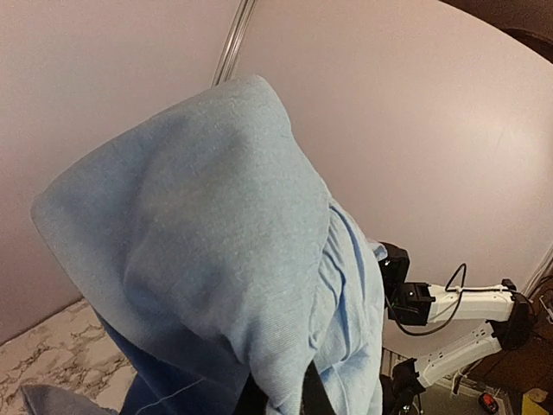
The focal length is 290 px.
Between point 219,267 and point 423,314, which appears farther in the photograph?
point 423,314

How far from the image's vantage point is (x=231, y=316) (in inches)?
3.15

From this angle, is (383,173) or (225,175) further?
(383,173)

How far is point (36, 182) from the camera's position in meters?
0.381

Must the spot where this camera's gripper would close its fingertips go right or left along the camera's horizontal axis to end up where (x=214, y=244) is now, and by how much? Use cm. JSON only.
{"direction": "left", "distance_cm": 2.2}

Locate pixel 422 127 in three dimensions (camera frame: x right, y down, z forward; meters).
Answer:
(0.324, -0.198, 0.602)

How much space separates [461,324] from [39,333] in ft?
3.462

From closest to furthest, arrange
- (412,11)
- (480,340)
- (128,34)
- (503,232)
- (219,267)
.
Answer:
1. (219,267)
2. (128,34)
3. (480,340)
4. (412,11)
5. (503,232)

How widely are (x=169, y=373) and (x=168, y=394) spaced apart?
0.038 ft

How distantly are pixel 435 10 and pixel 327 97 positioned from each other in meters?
0.355

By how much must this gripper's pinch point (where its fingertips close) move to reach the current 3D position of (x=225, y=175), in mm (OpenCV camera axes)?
(-20, -66, 5)

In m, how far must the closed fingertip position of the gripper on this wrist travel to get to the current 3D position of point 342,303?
0.034

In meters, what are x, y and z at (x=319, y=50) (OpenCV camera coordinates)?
(0.091, -0.398, 0.636)

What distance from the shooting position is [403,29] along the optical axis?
0.550 meters

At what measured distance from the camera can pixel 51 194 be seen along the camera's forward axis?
104 mm

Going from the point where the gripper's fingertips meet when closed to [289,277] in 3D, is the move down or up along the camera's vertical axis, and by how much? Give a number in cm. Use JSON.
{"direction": "up", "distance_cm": 3.4}

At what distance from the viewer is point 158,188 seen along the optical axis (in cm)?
10.4

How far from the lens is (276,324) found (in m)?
0.078

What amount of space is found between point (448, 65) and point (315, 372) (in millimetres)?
707

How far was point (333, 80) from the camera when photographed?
25.42 inches

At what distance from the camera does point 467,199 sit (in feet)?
1.979

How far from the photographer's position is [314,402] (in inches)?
2.47

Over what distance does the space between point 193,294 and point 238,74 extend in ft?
2.486

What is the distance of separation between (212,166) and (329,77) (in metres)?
0.644

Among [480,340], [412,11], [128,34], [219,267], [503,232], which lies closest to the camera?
[219,267]

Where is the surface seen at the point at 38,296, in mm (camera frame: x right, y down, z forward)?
(-514, 174, 450)
